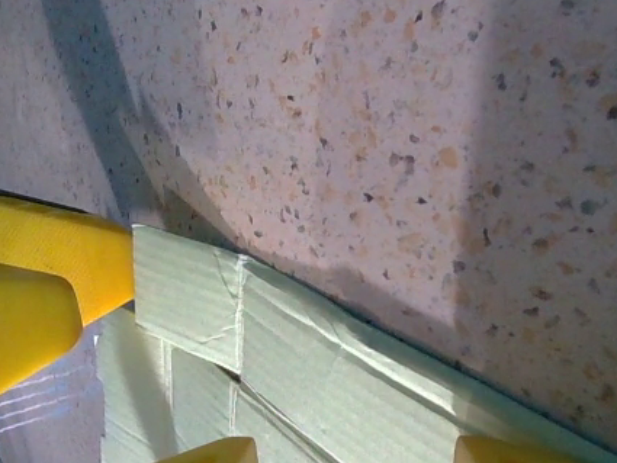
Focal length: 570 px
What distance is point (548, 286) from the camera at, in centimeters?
Around 8.0 cm.
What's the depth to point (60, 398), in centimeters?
Somewhere near 34.5 cm.
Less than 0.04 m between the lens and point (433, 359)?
no
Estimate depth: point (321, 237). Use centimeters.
Around 12.1 cm.
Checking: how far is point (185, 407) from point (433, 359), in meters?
Somewhere around 0.109 m.
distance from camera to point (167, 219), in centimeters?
It's 18.2 cm away.
